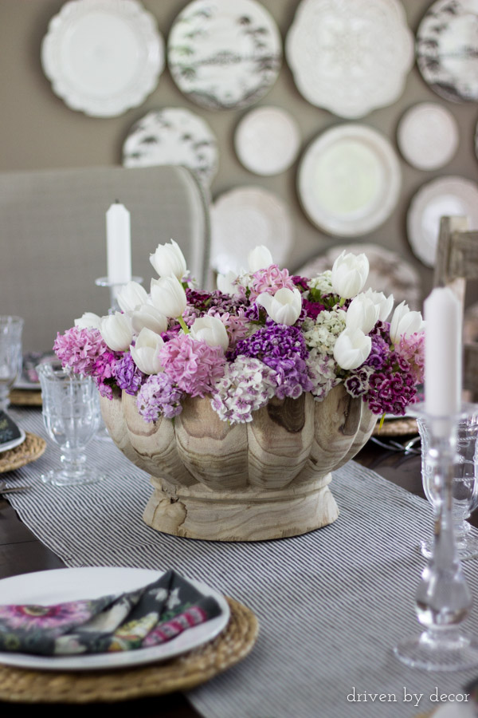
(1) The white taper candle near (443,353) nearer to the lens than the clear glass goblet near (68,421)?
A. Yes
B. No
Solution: A
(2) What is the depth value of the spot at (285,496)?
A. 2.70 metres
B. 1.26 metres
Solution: B
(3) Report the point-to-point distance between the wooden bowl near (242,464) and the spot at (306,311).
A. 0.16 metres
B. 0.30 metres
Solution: A
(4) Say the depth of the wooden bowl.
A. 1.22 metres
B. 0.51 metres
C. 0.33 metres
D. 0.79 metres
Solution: A
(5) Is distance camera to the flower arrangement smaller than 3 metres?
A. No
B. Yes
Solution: B
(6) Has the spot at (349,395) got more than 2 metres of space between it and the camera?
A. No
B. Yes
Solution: A
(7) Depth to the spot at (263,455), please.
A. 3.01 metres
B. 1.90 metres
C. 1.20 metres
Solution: C
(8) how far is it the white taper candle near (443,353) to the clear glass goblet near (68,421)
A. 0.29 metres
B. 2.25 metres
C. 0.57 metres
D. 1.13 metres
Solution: C
